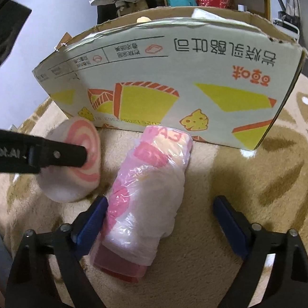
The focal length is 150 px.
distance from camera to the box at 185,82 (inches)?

Looks like 3.4 inches.

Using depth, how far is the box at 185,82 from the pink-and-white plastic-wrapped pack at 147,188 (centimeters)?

The distance is about 7.4 centimeters.

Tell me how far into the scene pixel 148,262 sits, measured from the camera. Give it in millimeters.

The camera is 85 millimeters from pixel 148,262.

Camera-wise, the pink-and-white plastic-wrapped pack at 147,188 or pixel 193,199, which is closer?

The pink-and-white plastic-wrapped pack at 147,188 is closer.

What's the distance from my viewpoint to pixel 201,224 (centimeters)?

It's roughly 10.3 centimeters from the lens.

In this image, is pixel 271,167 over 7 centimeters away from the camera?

Yes

